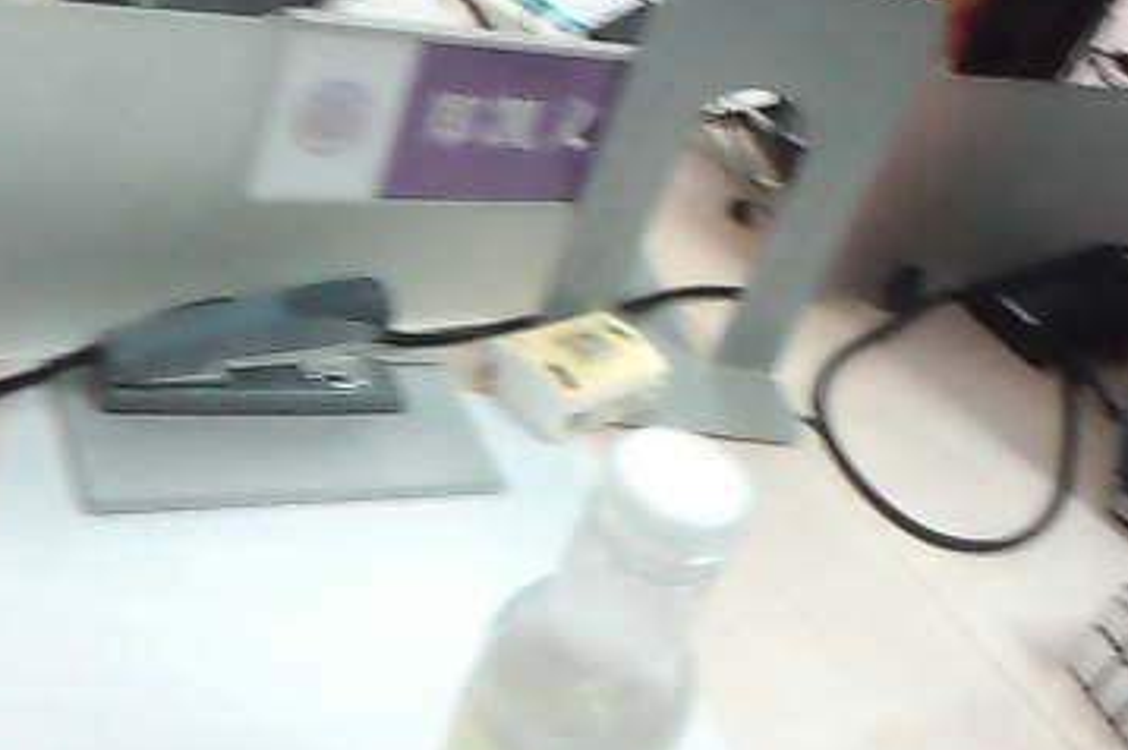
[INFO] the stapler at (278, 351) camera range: 61.7 centimetres
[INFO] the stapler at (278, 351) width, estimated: 5.1 centimetres
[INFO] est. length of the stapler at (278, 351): 11.3 centimetres
